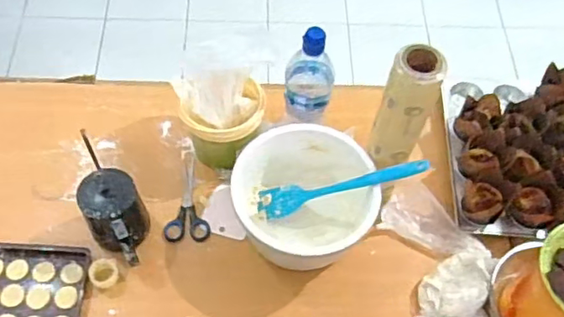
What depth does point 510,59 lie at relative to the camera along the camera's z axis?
219.0 centimetres

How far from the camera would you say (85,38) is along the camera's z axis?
2.125 meters

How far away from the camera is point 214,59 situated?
2.067 meters

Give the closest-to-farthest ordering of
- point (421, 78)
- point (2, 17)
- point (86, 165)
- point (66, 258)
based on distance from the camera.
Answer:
point (421, 78), point (66, 258), point (86, 165), point (2, 17)

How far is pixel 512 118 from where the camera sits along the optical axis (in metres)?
0.960

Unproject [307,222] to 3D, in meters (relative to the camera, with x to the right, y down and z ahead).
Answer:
(0.040, 0.101, 0.867)

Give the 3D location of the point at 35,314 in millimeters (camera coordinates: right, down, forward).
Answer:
(-354, 224, 781)

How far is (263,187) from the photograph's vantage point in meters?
0.898

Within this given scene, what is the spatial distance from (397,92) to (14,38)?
1.870m

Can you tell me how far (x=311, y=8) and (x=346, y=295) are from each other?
5.485 feet

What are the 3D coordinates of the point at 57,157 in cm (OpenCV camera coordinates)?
(-37.5, -0.1, 92.8)

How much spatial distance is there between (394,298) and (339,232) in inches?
5.11

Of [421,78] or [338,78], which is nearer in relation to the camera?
[421,78]

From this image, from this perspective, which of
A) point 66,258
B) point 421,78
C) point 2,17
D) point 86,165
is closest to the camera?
point 421,78

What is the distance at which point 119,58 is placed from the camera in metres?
2.039

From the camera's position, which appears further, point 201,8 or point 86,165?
point 201,8

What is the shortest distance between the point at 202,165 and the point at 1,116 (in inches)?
14.39

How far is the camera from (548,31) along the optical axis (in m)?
2.200

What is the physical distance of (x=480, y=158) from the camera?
0.931 metres

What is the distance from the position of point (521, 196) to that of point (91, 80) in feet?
2.548

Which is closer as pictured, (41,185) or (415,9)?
(41,185)

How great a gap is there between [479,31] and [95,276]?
6.268 ft

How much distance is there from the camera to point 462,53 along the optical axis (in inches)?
89.98
